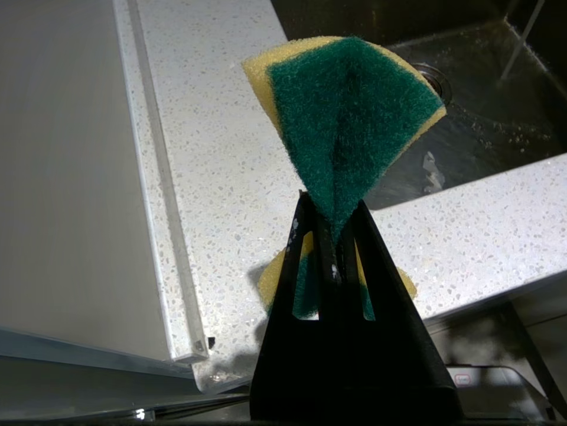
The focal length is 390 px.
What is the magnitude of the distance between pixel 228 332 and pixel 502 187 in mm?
263

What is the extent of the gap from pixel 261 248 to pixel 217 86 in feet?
0.56

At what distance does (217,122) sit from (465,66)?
52.4 centimetres

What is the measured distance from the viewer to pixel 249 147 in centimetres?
34.4

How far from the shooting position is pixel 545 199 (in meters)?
0.32

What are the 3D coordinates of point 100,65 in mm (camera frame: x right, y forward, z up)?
(-131, 276, 105)

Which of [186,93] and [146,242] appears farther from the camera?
[186,93]

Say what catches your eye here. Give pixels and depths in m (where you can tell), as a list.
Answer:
- counter (213, 178): 0.330 m
- sponge (349, 118)

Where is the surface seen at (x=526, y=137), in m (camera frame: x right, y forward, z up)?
(0.392, 0.605, 0.122)

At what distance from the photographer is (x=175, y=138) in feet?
1.13

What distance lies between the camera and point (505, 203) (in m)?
0.32

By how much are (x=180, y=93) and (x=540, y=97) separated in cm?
60.7

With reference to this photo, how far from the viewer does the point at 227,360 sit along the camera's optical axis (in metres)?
0.27

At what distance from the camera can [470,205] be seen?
1.060 ft

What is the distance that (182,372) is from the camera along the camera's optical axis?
25.9 centimetres

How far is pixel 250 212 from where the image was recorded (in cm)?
31.7

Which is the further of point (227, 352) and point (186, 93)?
point (186, 93)
